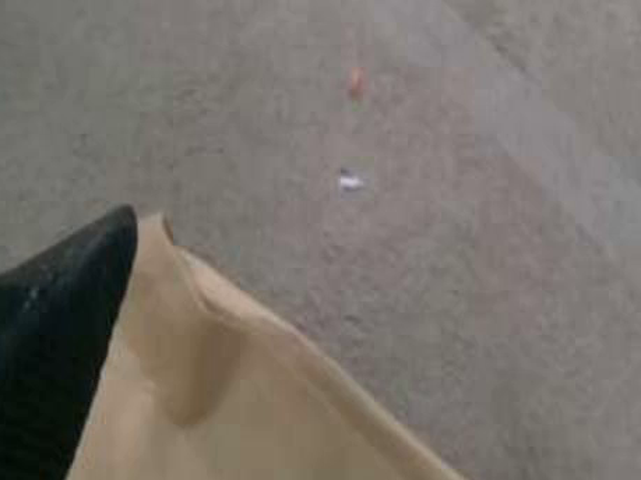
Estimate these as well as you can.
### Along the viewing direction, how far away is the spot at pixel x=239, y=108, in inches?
Approximately 14.3 inches.

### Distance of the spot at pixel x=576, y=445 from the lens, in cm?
28.8 centimetres from the camera.

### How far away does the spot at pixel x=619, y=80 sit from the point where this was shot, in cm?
Around 40.3 centimetres.

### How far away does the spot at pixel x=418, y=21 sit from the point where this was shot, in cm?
Approximately 40.9 centimetres.

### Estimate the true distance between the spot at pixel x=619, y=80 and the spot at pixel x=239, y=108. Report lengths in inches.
Looks like 9.0 inches.

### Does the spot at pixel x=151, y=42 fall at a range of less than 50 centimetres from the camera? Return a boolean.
True

